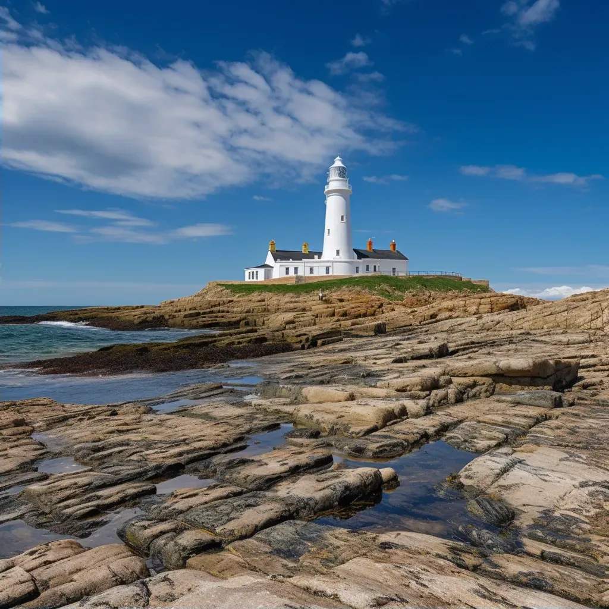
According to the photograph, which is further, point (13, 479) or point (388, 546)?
point (13, 479)

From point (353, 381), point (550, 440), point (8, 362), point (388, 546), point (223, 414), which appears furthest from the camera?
point (8, 362)

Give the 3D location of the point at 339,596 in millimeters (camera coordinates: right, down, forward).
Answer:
(366, 3017, 4758)

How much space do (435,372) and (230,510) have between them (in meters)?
10.7

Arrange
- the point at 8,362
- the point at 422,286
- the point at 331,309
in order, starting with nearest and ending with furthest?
the point at 8,362 → the point at 331,309 → the point at 422,286

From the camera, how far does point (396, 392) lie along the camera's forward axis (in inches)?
583

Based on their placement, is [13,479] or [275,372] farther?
[275,372]

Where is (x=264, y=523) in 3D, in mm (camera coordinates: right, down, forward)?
(-594, 3294, 6914)

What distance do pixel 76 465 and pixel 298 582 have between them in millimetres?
7165

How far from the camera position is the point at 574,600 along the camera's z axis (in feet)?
16.9

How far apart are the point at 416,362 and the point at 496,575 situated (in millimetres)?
14219

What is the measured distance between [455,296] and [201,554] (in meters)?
68.0

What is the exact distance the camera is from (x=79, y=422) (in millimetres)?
13602

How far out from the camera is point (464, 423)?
483 inches

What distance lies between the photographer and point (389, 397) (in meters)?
14.2

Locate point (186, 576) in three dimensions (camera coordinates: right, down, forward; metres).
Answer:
(-1.37, 3.16, 5.35)

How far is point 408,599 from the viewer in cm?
475

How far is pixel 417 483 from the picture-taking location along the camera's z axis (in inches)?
355

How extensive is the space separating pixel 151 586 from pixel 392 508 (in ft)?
14.0

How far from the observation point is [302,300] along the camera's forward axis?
52438 mm

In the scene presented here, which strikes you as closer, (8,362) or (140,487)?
(140,487)

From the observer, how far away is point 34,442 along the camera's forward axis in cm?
1180

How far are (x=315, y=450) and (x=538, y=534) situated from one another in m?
4.79
